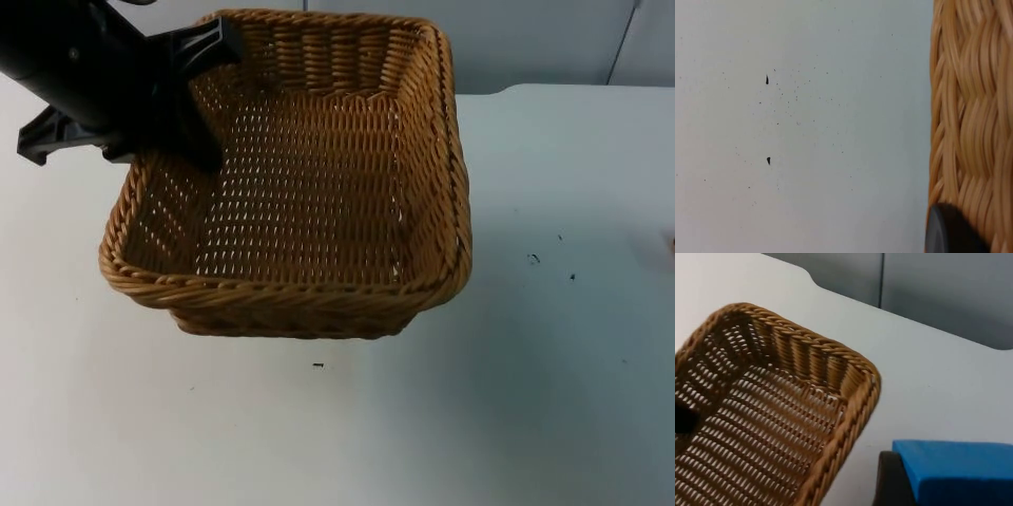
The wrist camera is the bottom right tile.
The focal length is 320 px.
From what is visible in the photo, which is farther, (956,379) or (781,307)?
(781,307)

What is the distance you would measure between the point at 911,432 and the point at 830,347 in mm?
203

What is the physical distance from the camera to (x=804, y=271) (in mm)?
617

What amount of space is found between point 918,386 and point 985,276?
0.20 meters

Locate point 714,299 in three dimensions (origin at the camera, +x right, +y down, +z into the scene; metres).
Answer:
(-0.233, -0.162, 0.589)

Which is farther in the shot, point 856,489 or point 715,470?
point 856,489

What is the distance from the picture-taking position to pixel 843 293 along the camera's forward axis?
69.2cm

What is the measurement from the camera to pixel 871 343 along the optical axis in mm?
540

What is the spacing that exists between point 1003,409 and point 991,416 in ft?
0.08

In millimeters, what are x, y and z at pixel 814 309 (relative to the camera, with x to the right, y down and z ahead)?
(-52, -140, 574)

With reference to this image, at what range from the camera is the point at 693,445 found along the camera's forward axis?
1.241 feet

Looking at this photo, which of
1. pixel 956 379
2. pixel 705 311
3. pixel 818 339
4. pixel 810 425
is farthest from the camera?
pixel 705 311

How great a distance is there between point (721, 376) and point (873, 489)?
0.798 feet

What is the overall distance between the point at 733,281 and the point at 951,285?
1.289 ft

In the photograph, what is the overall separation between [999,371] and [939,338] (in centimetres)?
10.7

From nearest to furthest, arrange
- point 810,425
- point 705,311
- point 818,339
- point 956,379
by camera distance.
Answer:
point 818,339
point 810,425
point 956,379
point 705,311

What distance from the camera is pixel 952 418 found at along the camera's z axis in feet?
1.56

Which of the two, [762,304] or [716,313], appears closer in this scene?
[716,313]

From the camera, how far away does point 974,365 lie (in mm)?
517

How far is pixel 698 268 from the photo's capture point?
2.049 feet

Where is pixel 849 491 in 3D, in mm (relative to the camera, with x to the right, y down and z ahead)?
(8, 138, 431)

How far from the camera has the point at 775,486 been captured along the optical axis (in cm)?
35.5

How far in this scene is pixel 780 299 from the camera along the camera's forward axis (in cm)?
58.6
